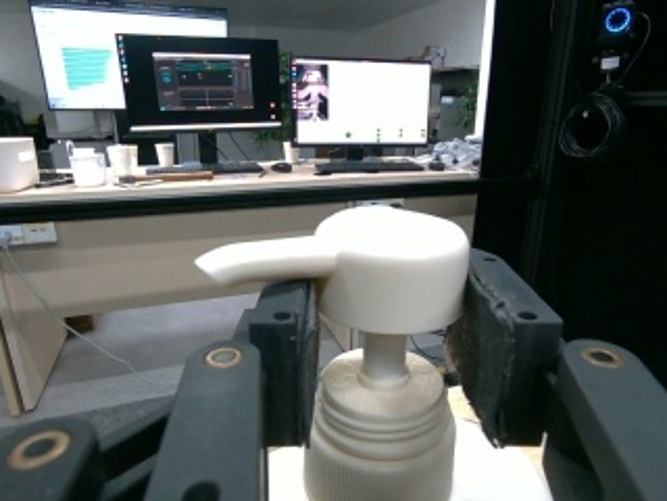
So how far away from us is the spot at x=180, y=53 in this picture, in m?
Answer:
1.675 m
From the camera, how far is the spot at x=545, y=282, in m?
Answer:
1.422 m
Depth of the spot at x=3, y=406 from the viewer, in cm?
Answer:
157.1 cm
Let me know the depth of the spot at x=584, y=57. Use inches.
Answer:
47.0 in
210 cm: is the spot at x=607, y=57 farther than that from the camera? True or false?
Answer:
false
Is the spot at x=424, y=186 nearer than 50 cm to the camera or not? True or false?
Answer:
false
